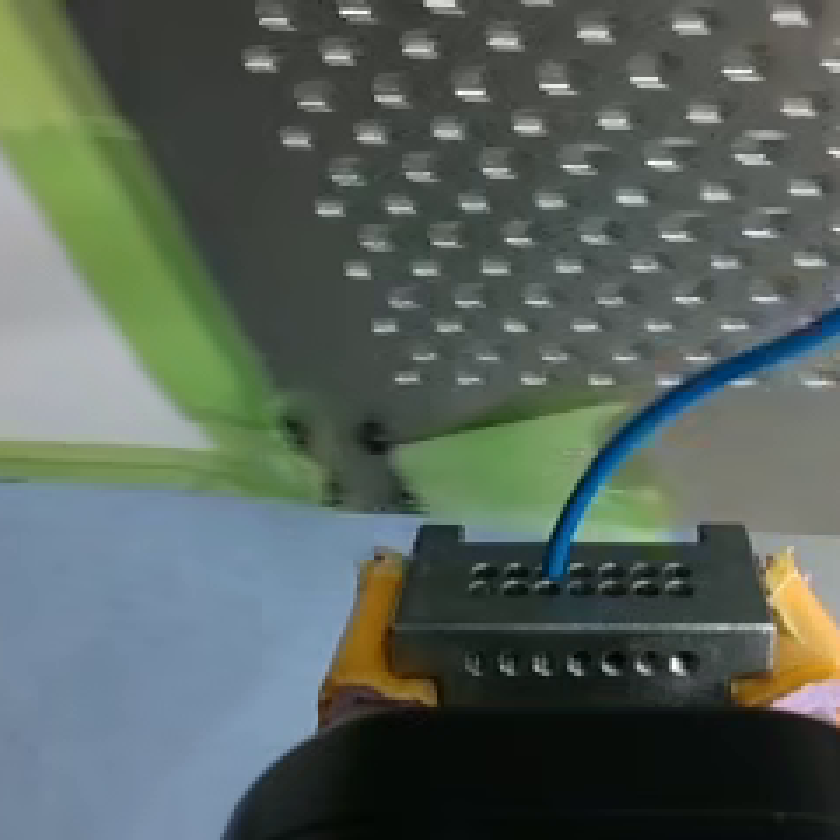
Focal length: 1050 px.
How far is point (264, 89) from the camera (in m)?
0.251
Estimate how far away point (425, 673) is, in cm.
11.2
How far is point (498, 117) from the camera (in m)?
0.243
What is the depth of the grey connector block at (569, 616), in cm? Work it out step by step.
Physical span ~ 4.0 cm
Opposite edges: (393, 616), (771, 616)
Span in pixels = 771 - 393 = 378 px
Distance = focal length * physical span / span in pixels = 1050 * 4.0 / 378 = 11.1 cm
